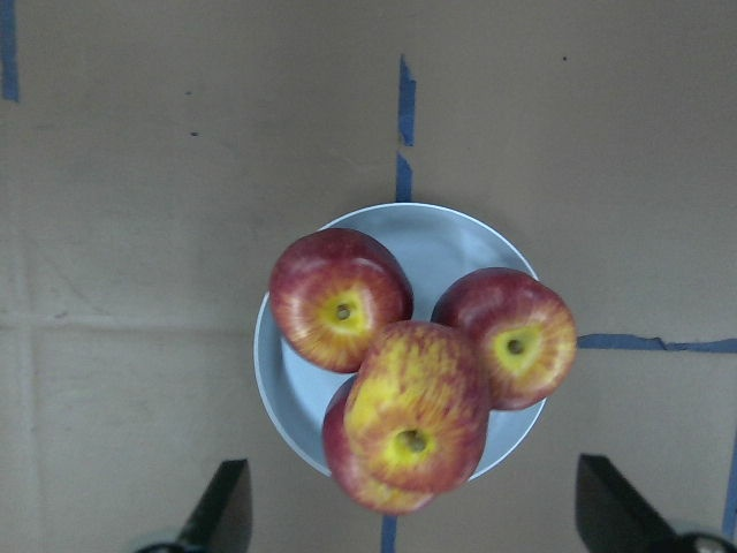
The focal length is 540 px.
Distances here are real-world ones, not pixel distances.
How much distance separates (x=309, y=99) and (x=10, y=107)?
175 mm

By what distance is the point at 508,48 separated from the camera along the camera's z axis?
0.316m

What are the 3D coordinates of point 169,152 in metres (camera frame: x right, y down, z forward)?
(-0.119, -0.075, 0.319)

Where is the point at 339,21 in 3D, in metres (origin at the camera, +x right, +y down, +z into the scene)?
(-0.018, -0.150, 0.311)

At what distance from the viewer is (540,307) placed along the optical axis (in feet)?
0.880

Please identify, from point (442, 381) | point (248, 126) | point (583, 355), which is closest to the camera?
point (442, 381)

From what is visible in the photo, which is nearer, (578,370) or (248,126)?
(248,126)

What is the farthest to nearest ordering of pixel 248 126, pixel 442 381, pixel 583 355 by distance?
pixel 583 355
pixel 248 126
pixel 442 381

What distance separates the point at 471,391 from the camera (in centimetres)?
21.9

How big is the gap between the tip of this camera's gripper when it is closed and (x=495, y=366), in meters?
0.121

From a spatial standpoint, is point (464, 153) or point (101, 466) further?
point (101, 466)

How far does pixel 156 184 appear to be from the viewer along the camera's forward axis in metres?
0.321

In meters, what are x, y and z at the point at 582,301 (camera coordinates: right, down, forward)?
(0.135, 0.015, 0.340)

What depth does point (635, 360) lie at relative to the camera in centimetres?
34.6

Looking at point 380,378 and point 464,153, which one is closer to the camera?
point 380,378

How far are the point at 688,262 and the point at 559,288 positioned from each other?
0.084 m

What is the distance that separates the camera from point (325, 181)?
0.324 metres

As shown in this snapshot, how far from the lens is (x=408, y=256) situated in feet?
1.072

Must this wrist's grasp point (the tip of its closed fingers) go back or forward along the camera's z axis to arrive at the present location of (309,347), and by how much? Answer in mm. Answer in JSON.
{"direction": "forward", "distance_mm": 106}

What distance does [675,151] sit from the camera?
32.8 cm

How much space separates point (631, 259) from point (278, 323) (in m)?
0.224

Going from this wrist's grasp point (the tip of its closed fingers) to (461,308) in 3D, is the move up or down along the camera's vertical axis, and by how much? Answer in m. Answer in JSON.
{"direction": "up", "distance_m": 0.042}

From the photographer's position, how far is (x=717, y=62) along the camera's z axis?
32.1 cm

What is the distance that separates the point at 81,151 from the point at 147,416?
6.64 inches

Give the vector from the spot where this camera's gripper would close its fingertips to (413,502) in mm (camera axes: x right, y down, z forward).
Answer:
(10, 57, 111)

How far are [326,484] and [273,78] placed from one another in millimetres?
258

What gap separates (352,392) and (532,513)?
205 mm
